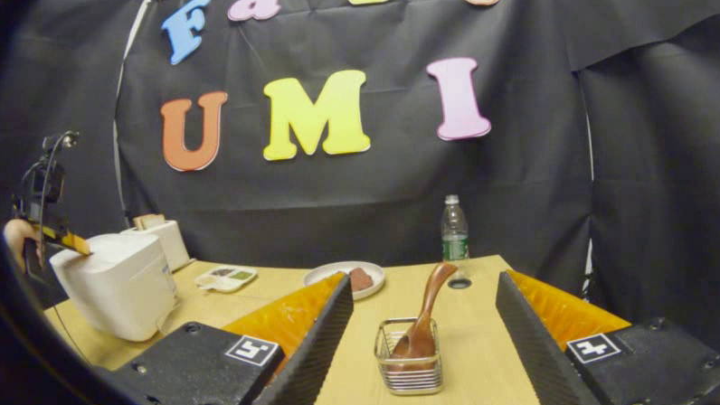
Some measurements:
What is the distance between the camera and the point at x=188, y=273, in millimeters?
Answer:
Approximately 782 millimeters.
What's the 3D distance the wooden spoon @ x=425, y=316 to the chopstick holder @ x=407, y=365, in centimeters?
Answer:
Just about 8.2 centimeters.
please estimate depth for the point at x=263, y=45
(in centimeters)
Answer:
87.0 centimeters or so.
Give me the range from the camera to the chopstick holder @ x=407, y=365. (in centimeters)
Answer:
I'd estimate 25.5 centimeters.
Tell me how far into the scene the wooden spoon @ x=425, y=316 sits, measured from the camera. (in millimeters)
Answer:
The depth is 321 millimeters.
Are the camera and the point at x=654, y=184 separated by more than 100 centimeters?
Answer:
no
